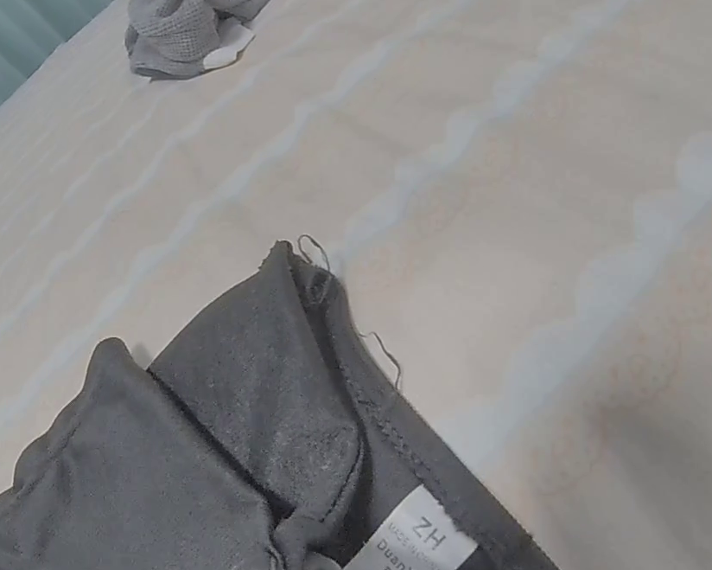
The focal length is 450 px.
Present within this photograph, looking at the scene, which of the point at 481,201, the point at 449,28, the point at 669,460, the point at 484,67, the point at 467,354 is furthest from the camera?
the point at 449,28

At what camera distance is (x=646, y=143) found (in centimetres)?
13.5

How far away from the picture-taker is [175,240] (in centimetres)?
19.6

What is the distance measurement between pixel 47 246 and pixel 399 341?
25.6 centimetres

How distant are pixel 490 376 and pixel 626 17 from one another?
174 millimetres

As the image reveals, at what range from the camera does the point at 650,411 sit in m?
0.096

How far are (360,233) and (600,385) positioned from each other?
0.293ft

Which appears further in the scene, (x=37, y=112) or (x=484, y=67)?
(x=37, y=112)

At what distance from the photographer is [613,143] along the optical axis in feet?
0.459

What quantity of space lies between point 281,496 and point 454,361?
58mm

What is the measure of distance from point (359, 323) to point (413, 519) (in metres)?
0.061

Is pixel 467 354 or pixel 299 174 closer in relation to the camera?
pixel 467 354

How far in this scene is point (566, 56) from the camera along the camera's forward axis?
0.171 metres

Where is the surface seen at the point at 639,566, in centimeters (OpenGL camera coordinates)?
(6.3, -5.7, -7.8)

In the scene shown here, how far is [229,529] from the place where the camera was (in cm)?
9.9

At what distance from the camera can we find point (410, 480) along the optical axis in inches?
4.01

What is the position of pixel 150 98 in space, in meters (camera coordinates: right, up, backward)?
(-0.157, 0.152, -0.319)

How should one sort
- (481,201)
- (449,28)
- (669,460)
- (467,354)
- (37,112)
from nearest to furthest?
1. (669,460)
2. (467,354)
3. (481,201)
4. (449,28)
5. (37,112)

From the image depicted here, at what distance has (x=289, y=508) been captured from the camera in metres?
0.100

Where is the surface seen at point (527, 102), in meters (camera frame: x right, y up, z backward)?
(0.066, 0.069, -0.164)

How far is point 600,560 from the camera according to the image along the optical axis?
3.23 inches

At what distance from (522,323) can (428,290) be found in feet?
0.097

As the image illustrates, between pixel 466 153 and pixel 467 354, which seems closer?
pixel 467 354
